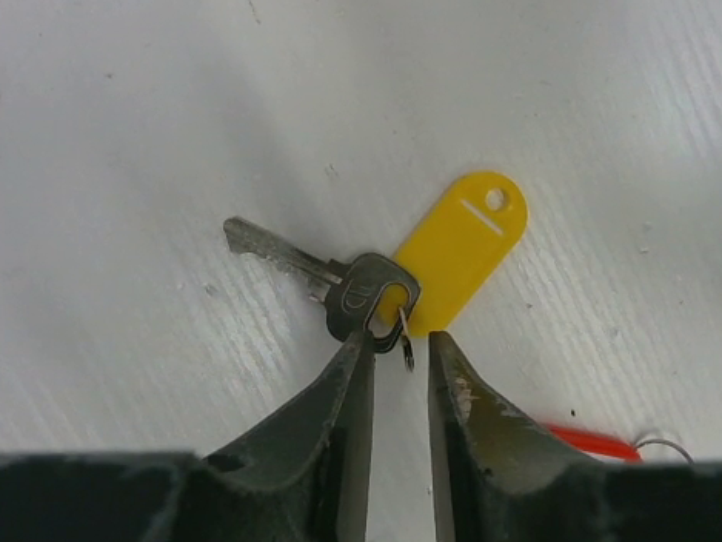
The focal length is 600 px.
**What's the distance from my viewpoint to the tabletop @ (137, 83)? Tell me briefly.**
The depth is 15.1 cm.

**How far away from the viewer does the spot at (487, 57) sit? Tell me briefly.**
The camera is 14.9 cm from the spot at (487, 57).

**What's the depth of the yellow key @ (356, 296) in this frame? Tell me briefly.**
Close to 15.5 cm.

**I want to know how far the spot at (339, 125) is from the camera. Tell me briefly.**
The spot at (339, 125) sits about 15.2 cm away.

